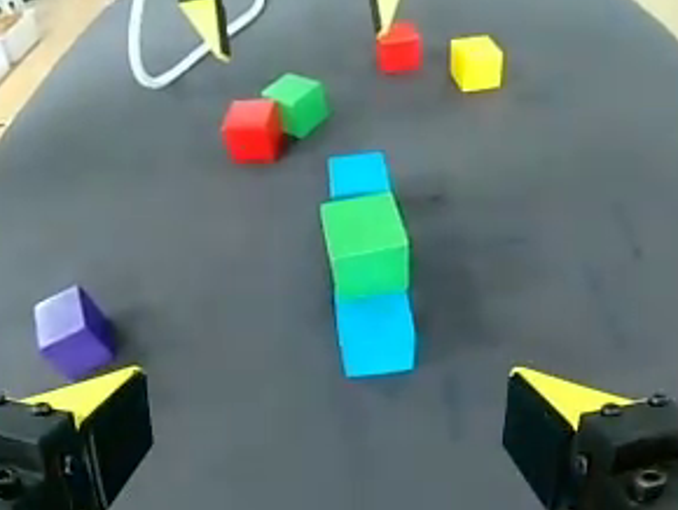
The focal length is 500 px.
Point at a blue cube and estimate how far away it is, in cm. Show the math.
Pixel: (372, 326)
Opposite edges: (340, 340), (414, 331)
Apparent size = √((414 - 340)² + (340 - 331)²) = 75 px
True size ≈ 2.9 cm
Distance from the camera = focal length · true size / apparent size = 500 · 2.9 / 75 = 19.3 cm
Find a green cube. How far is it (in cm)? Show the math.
Pixel: (363, 230)
Opposite edges: (359, 196), (375, 296)
Apparent size = √((375 - 359)² + (296 - 196)²) = 101 px
True size ≈ 4.0 cm
Distance from the camera = focal length · true size / apparent size = 500 · 4.0 / 101 = 19.8 cm
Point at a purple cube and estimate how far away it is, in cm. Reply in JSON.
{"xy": [73, 331], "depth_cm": 20.0}
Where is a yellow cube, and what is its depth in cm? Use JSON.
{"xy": [478, 57], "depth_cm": 33.4}
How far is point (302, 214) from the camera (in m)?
0.282
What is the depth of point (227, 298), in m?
0.244
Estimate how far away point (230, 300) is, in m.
0.243
